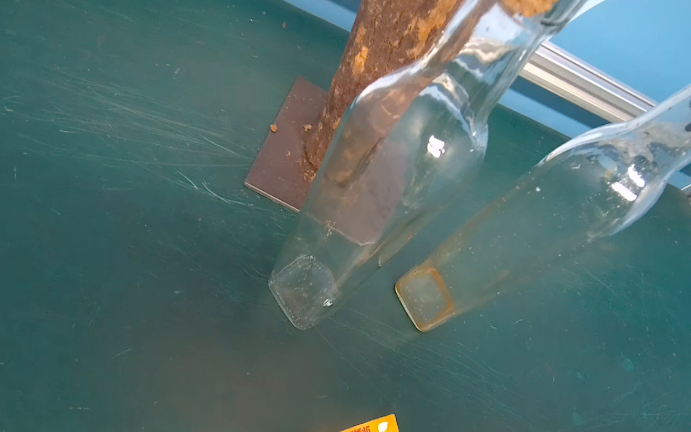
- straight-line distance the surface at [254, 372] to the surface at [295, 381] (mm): 32
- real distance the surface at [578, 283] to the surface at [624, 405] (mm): 135
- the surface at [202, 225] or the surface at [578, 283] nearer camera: surface at [202, 225]
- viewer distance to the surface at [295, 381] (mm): 275
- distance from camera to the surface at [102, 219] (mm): 282
